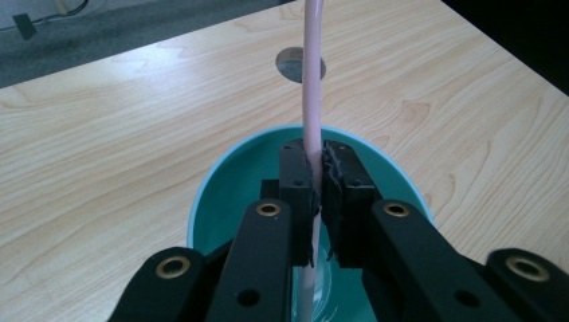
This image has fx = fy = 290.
Tell me how far it is between the point at [89, 205] and the mug @ [228, 195]. (Unit: inches) No need to be exact. Number only. 5
Work out how far the point at [400, 146] is from the camera's viewpoint. (Unit: inches) No need to be exact. Number only. 10
How far back from the lens is the mug @ [228, 195] (inches)? No need to be exact. Number only. 5
does the point at [61, 204] sit further than 4 inches away from the lens Yes.
I need to know: is the point at [67, 306] nearer the camera than the point at [299, 63] is? Yes.
Camera-to-point at [89, 205] range (inches)? No need to be exact. Number only. 7
Can you measure the point at [256, 55] to the point at [67, 306] (inches)? No need to be exact. Number only. 9
Camera distance of the point at [256, 55] (inches)? No need to be exact. Number only. 11
